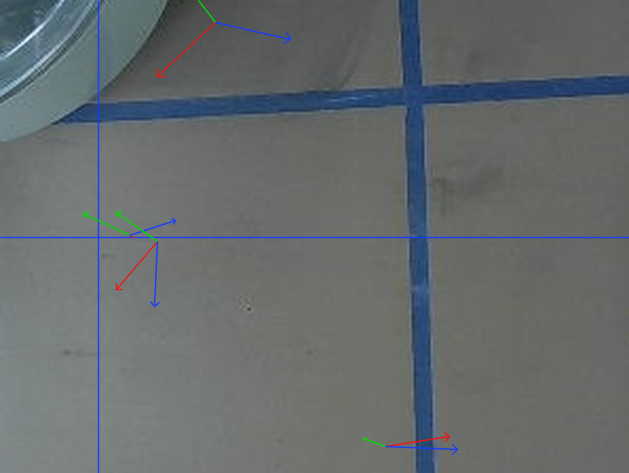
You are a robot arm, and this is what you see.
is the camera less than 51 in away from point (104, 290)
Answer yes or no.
yes
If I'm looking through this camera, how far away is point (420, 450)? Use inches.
21.0 in
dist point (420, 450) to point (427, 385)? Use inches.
1.4 in
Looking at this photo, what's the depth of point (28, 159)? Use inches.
20.0 in
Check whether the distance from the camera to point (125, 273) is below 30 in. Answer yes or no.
yes
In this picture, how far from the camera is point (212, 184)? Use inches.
20.2 in
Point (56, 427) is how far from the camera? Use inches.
20.8 in
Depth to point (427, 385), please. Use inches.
20.8 in
